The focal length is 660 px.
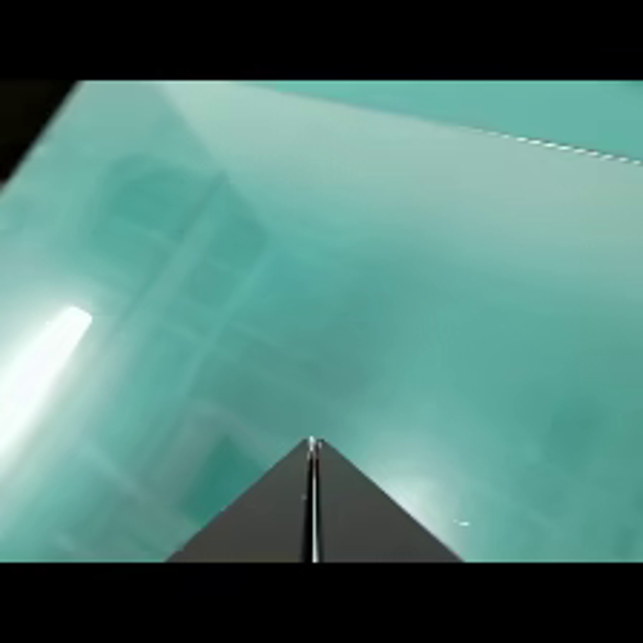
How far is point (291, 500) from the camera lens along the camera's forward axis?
0.13 metres

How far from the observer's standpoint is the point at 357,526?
11.6 cm

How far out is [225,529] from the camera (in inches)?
4.55

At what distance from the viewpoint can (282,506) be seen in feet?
0.41

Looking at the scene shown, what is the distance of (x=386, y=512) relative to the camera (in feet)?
0.40

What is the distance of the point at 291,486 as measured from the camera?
0.14m

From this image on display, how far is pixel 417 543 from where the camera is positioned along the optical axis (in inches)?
4.32

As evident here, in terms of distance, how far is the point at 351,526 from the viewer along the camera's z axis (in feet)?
0.38
